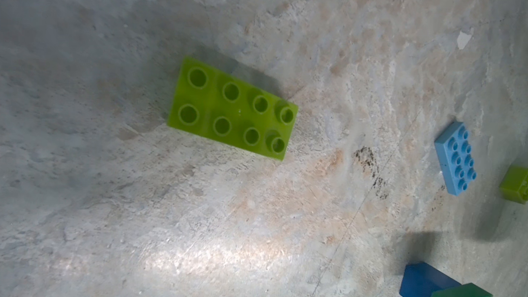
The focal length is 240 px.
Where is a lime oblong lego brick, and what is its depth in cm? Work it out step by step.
Position in the image: (223, 109)
Edge pixels: (175, 90), (293, 127)
Size in the image = √((293 − 175)² + (127 − 90)²) = 124 px
Real size ≈ 6.4 cm
Depth = focal length × real size ÷ size in the image = 240 × 6.4 ÷ 124 = 12.4 cm
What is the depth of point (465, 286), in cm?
22.9
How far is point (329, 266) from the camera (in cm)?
20.5
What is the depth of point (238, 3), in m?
0.134
